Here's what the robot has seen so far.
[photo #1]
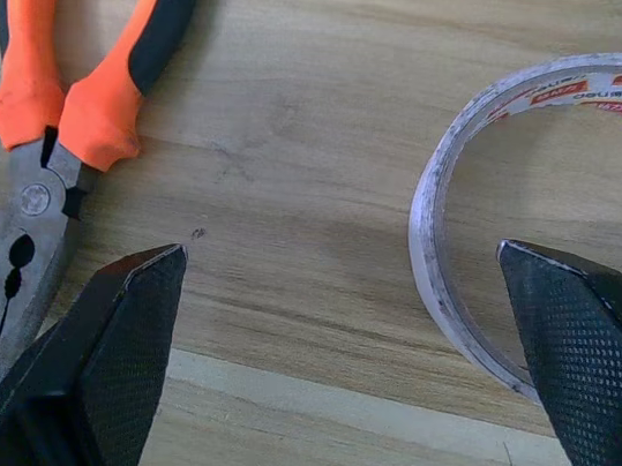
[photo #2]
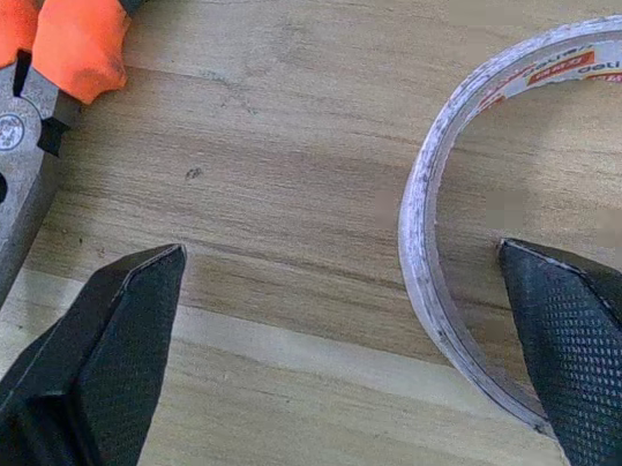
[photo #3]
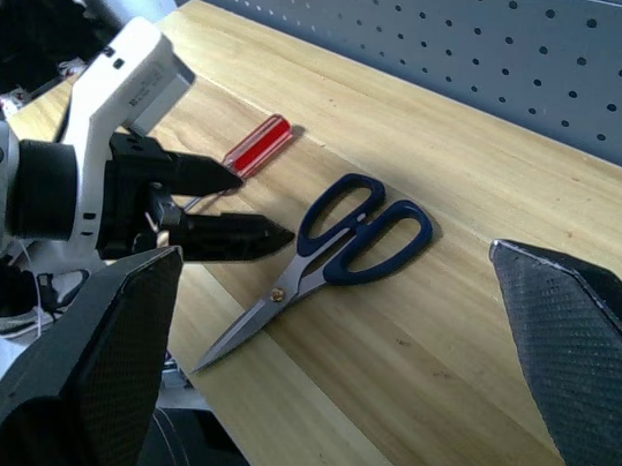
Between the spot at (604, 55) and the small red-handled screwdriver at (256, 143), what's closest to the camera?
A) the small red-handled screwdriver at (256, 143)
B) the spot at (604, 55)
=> B) the spot at (604, 55)
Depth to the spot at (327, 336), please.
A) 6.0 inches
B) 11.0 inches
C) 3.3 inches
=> B) 11.0 inches
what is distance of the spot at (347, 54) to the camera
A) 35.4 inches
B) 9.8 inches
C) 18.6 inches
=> C) 18.6 inches
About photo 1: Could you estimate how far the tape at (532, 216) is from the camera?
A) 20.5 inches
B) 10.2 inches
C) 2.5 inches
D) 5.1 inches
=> D) 5.1 inches
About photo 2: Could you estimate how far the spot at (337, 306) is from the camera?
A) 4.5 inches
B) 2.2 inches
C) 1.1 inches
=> A) 4.5 inches
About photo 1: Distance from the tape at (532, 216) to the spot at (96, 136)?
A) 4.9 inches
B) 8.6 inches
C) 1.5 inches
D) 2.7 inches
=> A) 4.9 inches
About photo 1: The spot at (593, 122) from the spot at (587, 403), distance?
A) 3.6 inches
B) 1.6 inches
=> A) 3.6 inches
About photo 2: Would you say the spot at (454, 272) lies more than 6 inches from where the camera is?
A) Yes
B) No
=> B) No
